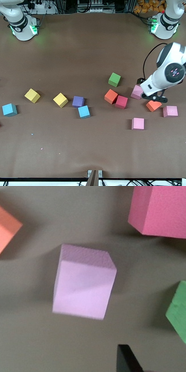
How far does the camera sit from the pink block located at (83, 281)? (in cm) Roughly is fine.

24

Estimate the true distance between the spot at (122, 204) and the pink block located at (83, 281). (in cm) Roughly is fine.

11

Please tell me the depth of the spot at (52, 354) as seen from the camera. (in cm) Roughly is fine.

35

Depth to the spot at (122, 204), please. (in cm) Roughly is fine.

27

How far is the spot at (8, 216) to the spot at (151, 356)? (in cm) Roughly is fine.

30

